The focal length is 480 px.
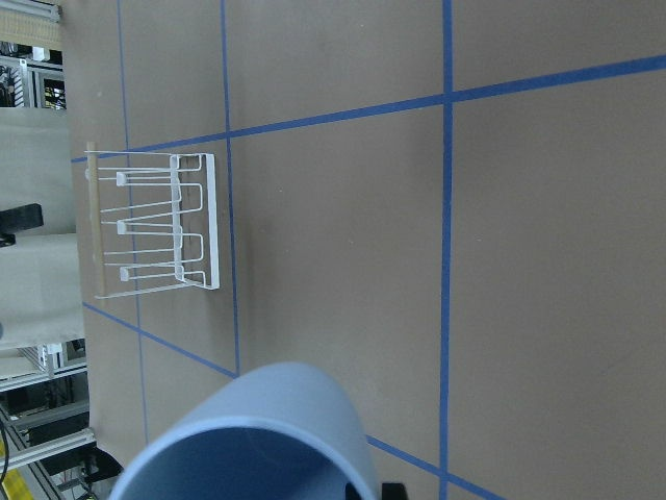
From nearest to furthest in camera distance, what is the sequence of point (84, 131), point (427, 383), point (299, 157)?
point (427, 383) < point (299, 157) < point (84, 131)

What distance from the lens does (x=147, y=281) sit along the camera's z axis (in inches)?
40.65

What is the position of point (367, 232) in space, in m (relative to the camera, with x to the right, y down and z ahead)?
(0.041, -0.018, 0.565)

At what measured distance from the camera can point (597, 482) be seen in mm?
406

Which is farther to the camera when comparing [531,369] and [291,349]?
[291,349]

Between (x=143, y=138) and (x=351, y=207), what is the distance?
0.602 metres

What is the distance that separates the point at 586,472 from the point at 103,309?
1.171m

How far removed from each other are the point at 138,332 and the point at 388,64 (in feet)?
2.804

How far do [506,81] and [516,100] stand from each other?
2.0 cm

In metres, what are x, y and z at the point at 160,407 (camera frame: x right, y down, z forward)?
(-0.375, 0.347, 1.045)

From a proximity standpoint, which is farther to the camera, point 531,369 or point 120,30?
point 120,30

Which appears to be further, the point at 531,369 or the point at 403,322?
the point at 403,322

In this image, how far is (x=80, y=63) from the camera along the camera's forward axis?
3.950ft

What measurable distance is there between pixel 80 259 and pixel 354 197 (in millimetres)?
1074

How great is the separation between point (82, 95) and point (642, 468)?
1338 mm

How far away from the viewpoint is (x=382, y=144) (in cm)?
53.7

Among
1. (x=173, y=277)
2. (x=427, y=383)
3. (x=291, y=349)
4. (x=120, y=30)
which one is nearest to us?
(x=427, y=383)

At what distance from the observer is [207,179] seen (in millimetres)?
810

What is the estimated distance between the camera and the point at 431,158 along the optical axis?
493 mm

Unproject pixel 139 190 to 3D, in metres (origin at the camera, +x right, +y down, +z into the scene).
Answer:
(-0.411, -0.124, 1.022)

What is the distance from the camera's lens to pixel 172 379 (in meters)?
0.992

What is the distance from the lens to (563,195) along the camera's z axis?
1.325 feet

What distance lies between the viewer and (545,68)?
40.4 centimetres
